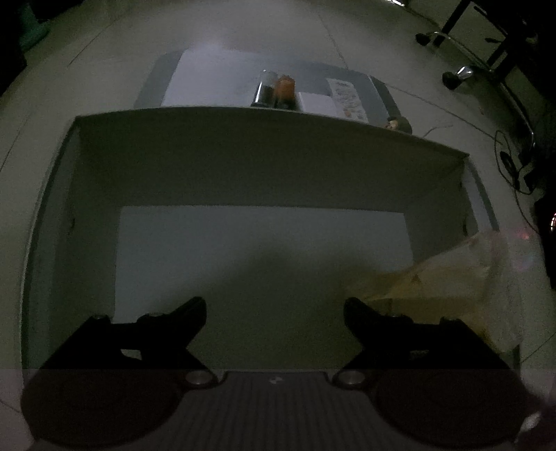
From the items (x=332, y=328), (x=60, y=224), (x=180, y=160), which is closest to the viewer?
(x=60, y=224)

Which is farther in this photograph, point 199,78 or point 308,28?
point 308,28

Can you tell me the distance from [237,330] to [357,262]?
15.1 centimetres

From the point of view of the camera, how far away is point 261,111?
167 mm

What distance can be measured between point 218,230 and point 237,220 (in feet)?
0.08

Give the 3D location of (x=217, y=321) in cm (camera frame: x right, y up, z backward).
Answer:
(-5.7, -7.8, -23.2)

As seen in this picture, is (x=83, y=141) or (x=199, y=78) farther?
(x=199, y=78)

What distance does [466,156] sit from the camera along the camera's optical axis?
0.21m

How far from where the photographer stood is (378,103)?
1.333 feet

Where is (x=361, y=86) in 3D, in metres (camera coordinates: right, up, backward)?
(0.164, 0.294, -0.417)

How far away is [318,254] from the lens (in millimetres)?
279

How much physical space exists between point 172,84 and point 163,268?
282 millimetres

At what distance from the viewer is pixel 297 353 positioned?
9.29 inches

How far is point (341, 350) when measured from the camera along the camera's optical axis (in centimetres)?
24.5

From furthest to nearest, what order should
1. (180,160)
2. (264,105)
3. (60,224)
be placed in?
(264,105)
(180,160)
(60,224)

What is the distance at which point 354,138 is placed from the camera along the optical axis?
0.20 meters

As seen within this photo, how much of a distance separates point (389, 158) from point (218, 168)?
0.16 metres

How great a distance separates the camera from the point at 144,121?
0.516 ft

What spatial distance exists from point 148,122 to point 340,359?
0.28 meters

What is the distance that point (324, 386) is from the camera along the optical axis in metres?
0.06

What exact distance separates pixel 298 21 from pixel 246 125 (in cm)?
62.5

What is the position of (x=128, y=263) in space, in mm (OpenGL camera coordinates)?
(-152, -25, -231)

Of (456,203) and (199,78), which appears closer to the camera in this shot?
(456,203)
